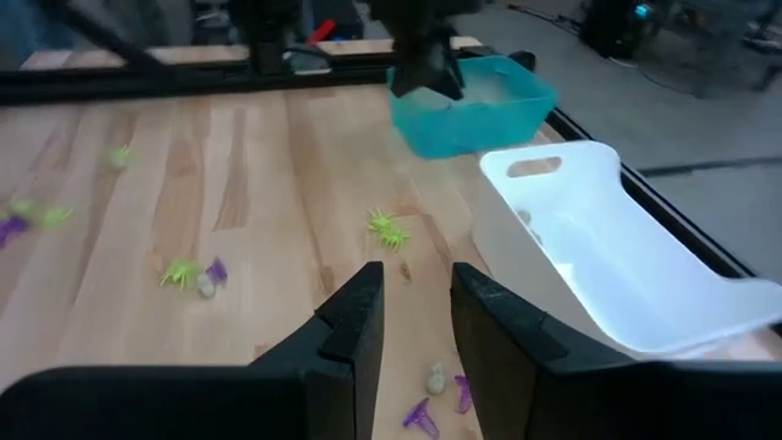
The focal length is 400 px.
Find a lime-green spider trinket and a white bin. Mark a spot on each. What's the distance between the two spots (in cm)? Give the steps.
Lime-green spider trinket: at (183, 270), depth ≈ 32.8 cm
White bin: at (609, 274), depth ≈ 35.1 cm
Gap across the image ≈ 36.7 cm
Depth gap = 35.1 − 32.8 = 2.3 cm
Total distance = √(gap across the image² + depth gap²) = √(36.7² + 2.3²) = 36.8 cm
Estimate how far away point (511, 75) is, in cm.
54.0
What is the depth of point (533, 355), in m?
0.06
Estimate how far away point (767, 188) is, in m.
1.90
